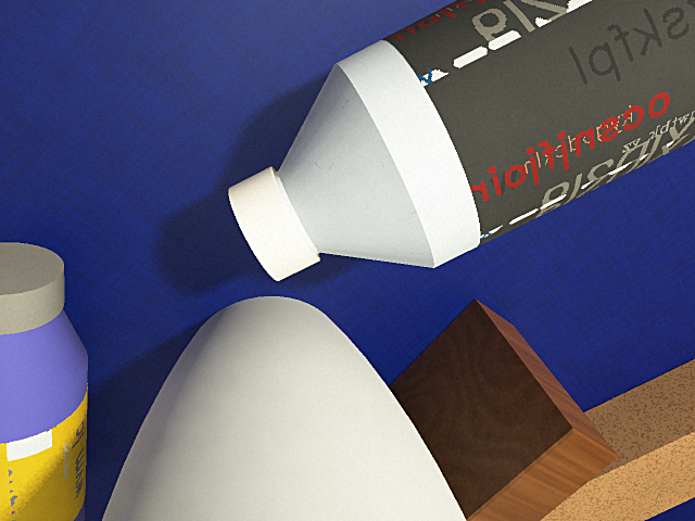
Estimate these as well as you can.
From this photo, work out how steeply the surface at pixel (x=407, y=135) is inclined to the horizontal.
32°

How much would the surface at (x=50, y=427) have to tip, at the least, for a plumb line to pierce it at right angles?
46°

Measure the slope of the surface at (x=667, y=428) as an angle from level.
90°

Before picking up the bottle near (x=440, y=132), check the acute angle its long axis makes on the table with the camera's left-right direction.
24°

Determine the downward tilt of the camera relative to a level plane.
59°

